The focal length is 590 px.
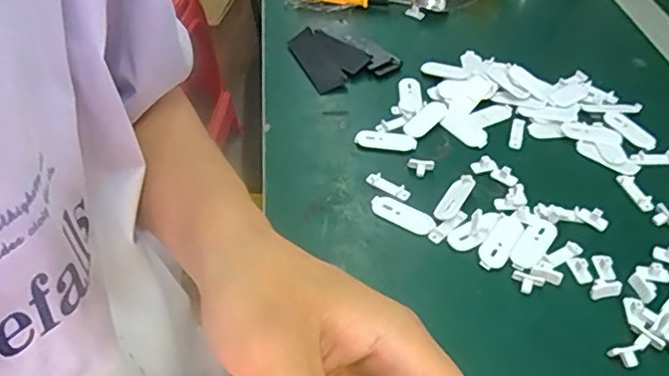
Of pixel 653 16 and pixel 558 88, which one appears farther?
pixel 653 16

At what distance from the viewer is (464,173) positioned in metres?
0.471

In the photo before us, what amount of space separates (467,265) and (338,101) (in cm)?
20.7

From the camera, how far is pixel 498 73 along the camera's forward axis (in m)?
0.557

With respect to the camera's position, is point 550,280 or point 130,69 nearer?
point 130,69

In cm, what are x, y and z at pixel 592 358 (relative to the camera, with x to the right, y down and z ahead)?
(15.7, 10.4, 36.0)

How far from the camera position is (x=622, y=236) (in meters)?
0.424

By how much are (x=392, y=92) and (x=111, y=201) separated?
0.309 meters

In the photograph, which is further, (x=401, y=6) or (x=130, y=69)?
(x=401, y=6)

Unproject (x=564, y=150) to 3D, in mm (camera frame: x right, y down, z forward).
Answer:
(193, -31, 495)

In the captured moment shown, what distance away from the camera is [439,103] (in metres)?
0.528

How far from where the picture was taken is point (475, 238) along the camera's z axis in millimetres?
424

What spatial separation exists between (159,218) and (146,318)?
0.065 metres

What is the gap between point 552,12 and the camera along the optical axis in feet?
2.240

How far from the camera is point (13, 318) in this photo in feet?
0.771

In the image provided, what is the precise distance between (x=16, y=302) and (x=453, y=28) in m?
0.539

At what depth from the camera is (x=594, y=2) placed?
0.685 metres

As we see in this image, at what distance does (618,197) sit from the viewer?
45.4 cm

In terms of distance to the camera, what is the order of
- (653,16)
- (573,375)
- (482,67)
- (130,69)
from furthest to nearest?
1. (653,16)
2. (482,67)
3. (573,375)
4. (130,69)

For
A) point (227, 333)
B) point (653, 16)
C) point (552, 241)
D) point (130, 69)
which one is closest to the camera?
point (227, 333)

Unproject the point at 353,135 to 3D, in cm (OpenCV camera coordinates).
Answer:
(1.7, -4.5, 50.3)

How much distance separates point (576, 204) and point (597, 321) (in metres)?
0.096

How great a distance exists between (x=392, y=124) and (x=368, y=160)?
0.049m
